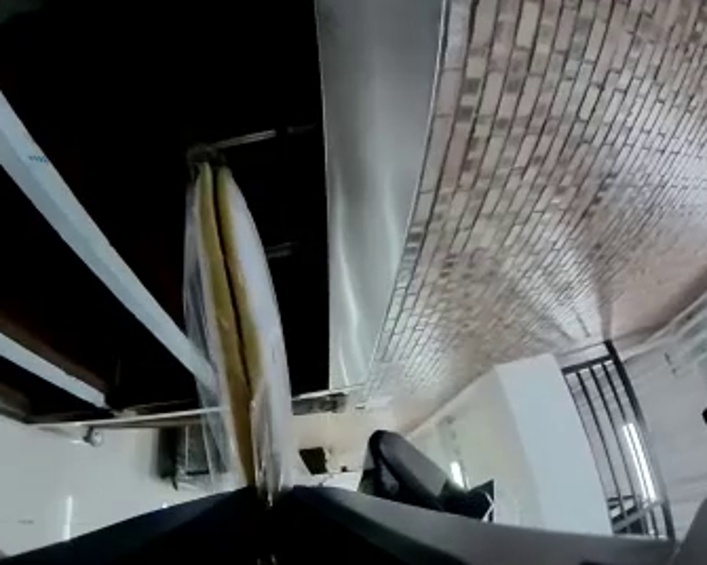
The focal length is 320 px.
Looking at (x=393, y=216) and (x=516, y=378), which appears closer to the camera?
(x=393, y=216)

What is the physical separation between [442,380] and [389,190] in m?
2.546

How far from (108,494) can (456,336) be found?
6.588ft

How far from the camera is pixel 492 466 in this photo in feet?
8.558

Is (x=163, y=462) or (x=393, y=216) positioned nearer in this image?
(x=393, y=216)

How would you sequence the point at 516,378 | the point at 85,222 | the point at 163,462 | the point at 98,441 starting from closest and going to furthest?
the point at 85,222, the point at 98,441, the point at 163,462, the point at 516,378

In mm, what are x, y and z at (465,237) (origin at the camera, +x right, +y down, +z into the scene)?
(408, -167, 1179)

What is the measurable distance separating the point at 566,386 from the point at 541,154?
2.360 m

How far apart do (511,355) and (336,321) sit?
8.018 feet

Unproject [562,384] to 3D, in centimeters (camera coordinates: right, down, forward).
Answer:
(181.9, 81.2, 252.0)

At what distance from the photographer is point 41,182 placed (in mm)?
185

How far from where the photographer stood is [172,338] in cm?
41.9

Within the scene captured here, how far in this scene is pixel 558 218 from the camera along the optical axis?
1.209 metres

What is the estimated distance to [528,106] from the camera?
801 millimetres

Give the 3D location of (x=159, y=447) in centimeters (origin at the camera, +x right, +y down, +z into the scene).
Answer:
(-110.0, 96.7, 146.1)

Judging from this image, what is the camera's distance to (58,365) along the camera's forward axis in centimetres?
42.4

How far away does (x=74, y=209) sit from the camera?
8.74 inches

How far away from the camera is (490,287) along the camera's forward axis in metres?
1.516

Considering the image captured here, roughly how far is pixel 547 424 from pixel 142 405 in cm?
282.5

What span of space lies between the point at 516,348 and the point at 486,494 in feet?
7.817

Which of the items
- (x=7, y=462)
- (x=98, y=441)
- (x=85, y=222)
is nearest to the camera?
(x=85, y=222)

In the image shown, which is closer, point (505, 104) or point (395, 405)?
point (505, 104)

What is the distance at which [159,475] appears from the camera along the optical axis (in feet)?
4.517
